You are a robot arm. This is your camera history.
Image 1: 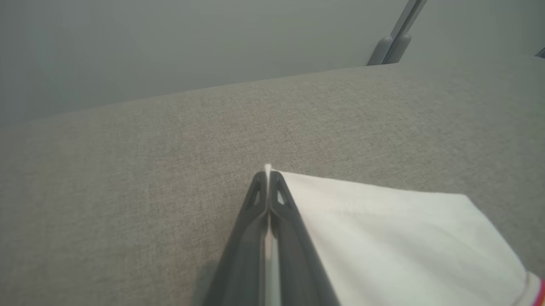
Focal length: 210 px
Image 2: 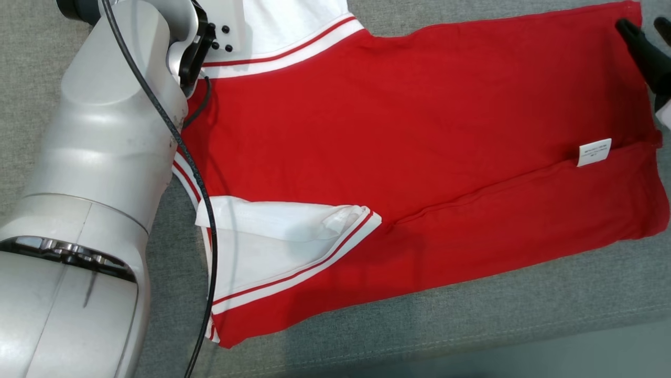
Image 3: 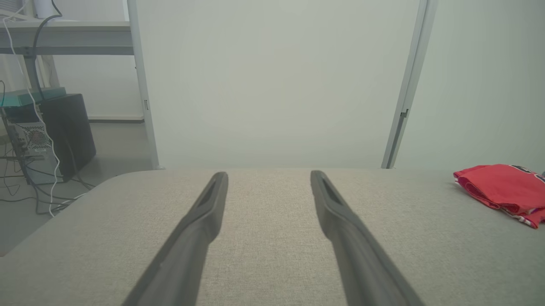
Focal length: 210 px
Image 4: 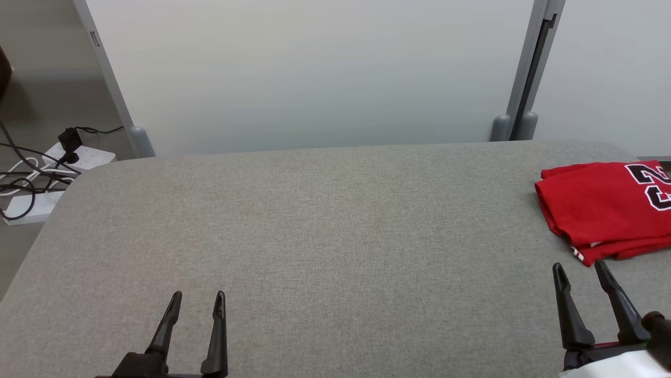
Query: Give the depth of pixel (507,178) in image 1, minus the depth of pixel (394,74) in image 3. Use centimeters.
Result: -63.3 centimeters
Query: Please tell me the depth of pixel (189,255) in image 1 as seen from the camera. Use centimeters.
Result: 9.6 centimeters
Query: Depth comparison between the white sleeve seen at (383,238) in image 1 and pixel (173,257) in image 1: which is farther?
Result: the white sleeve seen at (383,238) in image 1
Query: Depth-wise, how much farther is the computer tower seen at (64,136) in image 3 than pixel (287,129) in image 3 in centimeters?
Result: 34.6 centimeters
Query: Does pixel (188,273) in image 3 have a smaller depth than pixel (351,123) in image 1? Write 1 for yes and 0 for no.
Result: 1
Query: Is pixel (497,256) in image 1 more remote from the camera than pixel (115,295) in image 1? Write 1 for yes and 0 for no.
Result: 1
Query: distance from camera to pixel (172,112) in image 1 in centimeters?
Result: 15.0 centimeters
